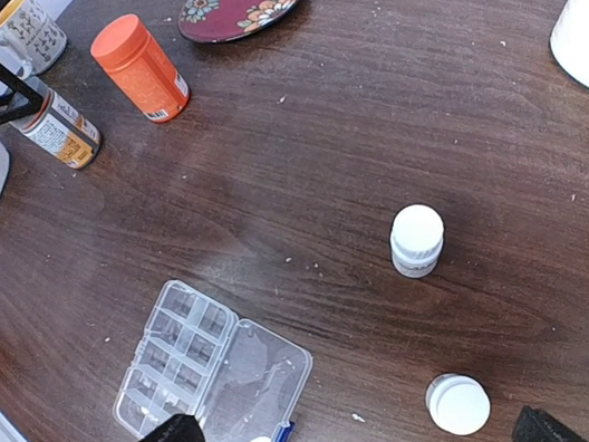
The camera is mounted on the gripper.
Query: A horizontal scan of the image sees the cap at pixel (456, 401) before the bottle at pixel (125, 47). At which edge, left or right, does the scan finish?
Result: left
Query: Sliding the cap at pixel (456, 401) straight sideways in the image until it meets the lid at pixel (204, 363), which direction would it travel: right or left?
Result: left
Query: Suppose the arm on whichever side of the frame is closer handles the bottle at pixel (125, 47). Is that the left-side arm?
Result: yes
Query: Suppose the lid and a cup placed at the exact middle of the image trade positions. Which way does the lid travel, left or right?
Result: right
